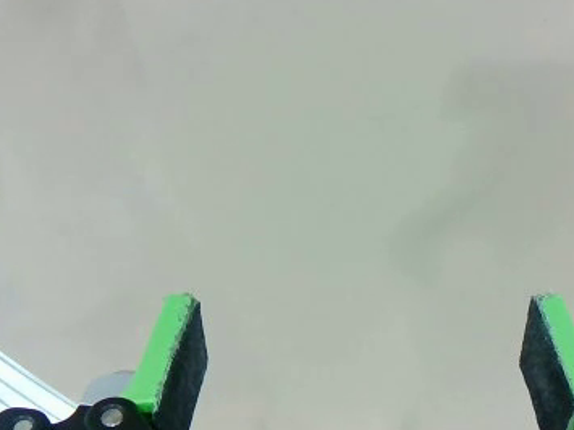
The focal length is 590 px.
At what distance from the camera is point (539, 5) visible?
30.7 cm

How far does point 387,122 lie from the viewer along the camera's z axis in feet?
1.106

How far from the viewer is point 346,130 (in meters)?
0.342

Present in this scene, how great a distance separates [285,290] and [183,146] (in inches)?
4.38

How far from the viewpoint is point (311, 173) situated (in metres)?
0.351

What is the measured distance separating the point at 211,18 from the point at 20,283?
9.34 inches

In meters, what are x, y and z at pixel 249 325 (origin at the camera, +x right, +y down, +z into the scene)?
(-0.026, 0.073, 0.382)

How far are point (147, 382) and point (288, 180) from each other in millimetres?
257

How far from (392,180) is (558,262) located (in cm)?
12.3

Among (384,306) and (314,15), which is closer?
(314,15)

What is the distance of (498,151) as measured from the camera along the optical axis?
333mm

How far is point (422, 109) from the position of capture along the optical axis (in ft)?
1.091

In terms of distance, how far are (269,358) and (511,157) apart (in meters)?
0.206

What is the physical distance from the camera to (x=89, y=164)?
0.370 meters

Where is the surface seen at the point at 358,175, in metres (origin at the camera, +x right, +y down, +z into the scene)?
(0.043, -0.024, 0.348)

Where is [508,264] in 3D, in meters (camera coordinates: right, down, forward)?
(0.139, 0.033, 0.349)

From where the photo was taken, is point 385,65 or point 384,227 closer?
point 385,65

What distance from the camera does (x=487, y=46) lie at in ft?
1.043

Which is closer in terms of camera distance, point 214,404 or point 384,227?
point 384,227

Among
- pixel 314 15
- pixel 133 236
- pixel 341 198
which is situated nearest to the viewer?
pixel 314 15

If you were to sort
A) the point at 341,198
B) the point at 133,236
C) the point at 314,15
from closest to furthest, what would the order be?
the point at 314,15
the point at 341,198
the point at 133,236

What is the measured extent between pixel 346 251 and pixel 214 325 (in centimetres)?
10.4

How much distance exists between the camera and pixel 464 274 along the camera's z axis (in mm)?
355
